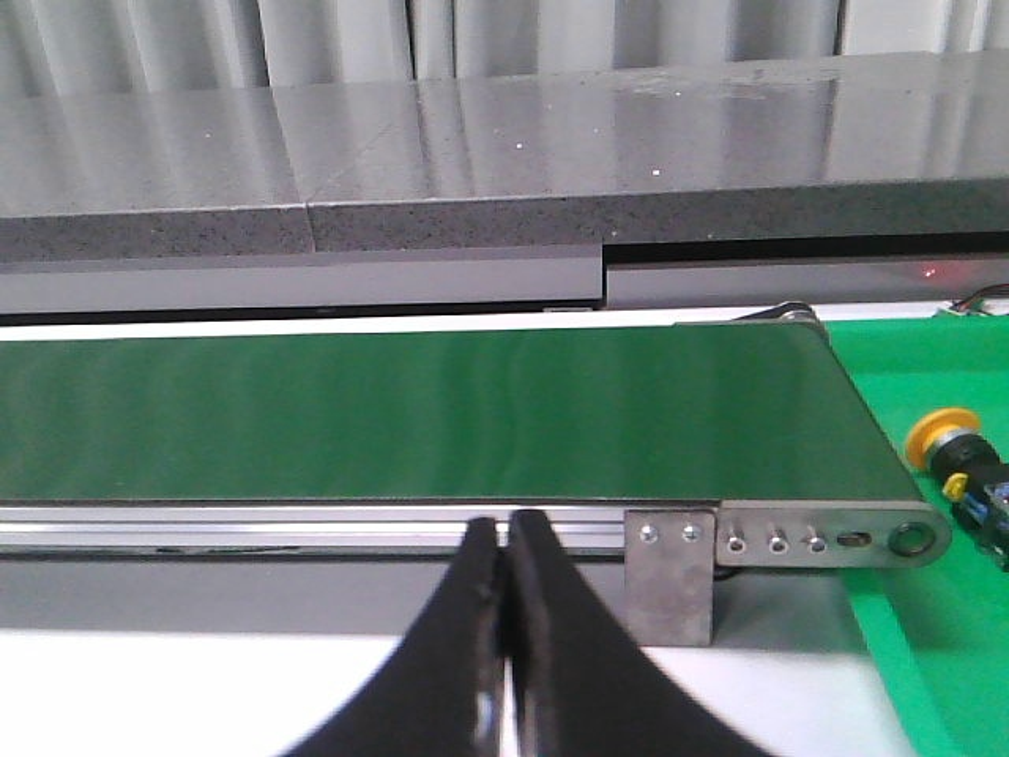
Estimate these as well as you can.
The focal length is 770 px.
Does the width of the metal bracket at (x=670, y=571) exceed 2 cm? Yes or no?
yes
Please identify which of the button at (x=956, y=462) and the roller end plate at (x=837, y=543) is nearest the camera.
the roller end plate
Estimate the true distance between the metal bracket at (x=670, y=571) and the roller end plate at (x=837, y=543).
6.1 cm
Compute the depth of the metal bracket at (x=670, y=571) in camera coordinates.
30.1 cm
